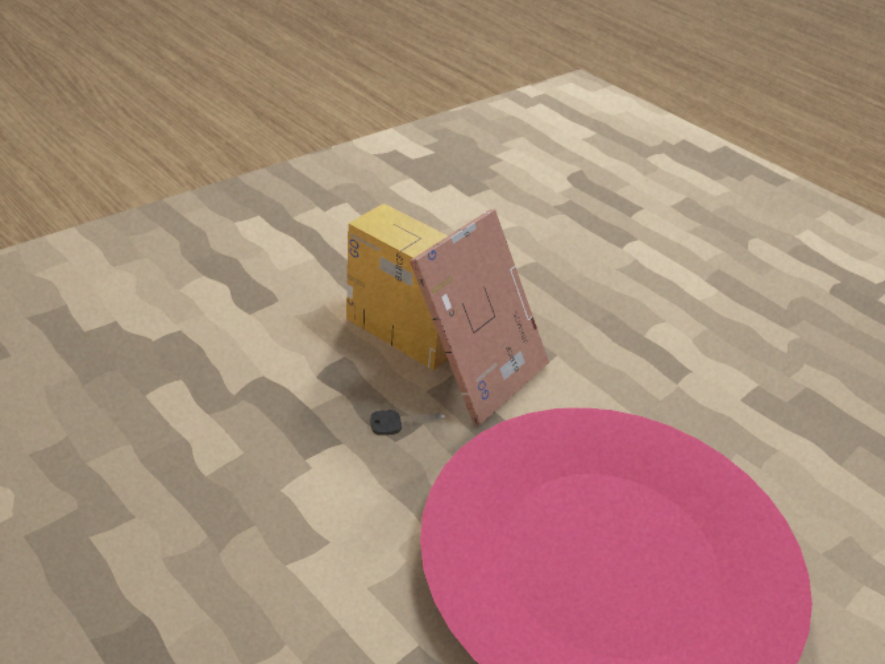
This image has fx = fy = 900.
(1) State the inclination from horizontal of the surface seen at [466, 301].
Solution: about 58 deg
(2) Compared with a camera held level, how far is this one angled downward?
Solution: about 39 deg
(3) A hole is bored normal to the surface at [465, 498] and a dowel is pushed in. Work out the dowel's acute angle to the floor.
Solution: about 76 deg
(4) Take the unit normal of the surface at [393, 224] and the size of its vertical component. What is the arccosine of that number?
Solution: about 0 deg
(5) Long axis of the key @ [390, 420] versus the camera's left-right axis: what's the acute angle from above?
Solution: about 12 deg
